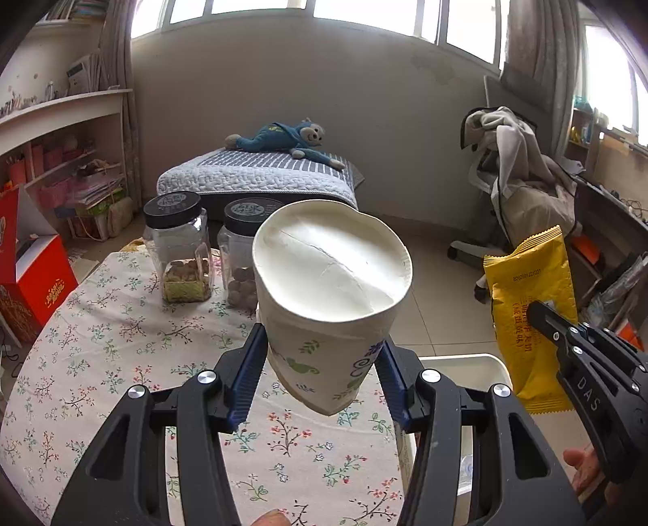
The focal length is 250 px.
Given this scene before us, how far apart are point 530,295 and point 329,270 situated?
0.541 feet

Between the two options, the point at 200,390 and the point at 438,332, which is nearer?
the point at 200,390

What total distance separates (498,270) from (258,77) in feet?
3.92

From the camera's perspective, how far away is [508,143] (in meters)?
0.60

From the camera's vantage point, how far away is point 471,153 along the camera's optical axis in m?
1.04

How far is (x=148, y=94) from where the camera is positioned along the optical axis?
82.9 centimetres

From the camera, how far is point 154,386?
249 millimetres

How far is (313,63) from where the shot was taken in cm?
83.7

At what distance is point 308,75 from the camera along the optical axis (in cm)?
87.4

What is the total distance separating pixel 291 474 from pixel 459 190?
4.697ft

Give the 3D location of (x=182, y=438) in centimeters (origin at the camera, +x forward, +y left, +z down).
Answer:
(4.6, 3.5, 4.4)

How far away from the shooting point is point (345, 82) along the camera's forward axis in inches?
35.17

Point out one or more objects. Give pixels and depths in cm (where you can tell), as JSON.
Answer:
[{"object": "floral cloth", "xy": [122, 343], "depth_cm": 28.3}, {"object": "squashed white paper cup", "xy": [328, 300], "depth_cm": 7.2}, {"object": "red box", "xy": [28, 278]}]

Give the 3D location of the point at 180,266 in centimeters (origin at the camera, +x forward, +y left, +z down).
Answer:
(34.1, 21.3, -0.3)

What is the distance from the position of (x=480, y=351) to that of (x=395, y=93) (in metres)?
1.14

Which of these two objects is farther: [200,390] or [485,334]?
[485,334]

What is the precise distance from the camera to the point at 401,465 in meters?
0.21

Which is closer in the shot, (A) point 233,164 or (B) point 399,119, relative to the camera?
(A) point 233,164
